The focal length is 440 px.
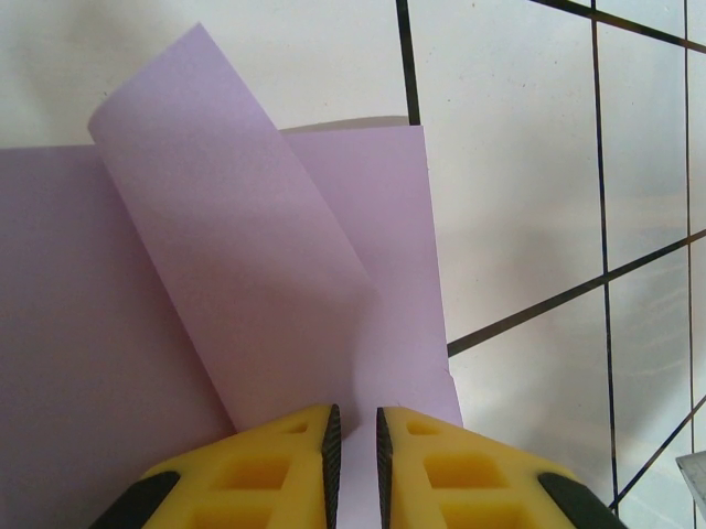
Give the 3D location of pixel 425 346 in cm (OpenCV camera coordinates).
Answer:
(1.9, 2.0, 11.1)

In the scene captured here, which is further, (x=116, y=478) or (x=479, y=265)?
(x=479, y=265)

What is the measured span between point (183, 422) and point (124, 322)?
0.069 feet

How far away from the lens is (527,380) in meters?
0.143

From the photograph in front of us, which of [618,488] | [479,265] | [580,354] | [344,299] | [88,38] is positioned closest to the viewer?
[88,38]

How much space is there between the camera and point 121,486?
2.82 inches

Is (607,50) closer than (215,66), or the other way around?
(215,66)

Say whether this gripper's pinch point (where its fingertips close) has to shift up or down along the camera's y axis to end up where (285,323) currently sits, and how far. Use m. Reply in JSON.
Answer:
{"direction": "up", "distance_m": 0.023}

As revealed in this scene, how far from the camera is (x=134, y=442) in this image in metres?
0.072

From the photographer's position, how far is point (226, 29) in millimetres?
79

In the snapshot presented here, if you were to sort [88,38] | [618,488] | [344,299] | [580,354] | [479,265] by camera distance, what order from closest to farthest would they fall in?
[88,38]
[344,299]
[479,265]
[580,354]
[618,488]

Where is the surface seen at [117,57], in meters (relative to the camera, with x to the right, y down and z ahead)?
(-0.037, -0.033, 0.069)

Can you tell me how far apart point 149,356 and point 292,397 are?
0.095 feet

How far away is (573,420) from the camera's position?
16.3 cm

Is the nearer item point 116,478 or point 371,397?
point 116,478

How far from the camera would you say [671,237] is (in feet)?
0.710

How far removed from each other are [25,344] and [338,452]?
5.8 centimetres

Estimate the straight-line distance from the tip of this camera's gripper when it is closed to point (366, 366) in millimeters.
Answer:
13

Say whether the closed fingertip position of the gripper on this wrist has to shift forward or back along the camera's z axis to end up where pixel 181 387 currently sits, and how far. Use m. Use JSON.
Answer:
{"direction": "back", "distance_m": 0.017}

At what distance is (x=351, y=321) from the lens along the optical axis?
9.6 cm

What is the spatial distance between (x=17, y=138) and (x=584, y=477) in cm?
20.4

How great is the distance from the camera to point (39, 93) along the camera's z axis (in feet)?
0.207

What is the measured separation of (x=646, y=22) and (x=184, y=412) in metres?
0.235

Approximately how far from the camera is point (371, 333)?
10.0cm

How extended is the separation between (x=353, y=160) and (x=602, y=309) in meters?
0.133

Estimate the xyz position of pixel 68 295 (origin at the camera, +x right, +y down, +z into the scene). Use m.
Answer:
(-0.043, 0.004, 0.066)

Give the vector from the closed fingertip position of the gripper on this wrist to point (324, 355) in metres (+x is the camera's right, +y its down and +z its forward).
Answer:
(-0.007, -0.016, -0.001)
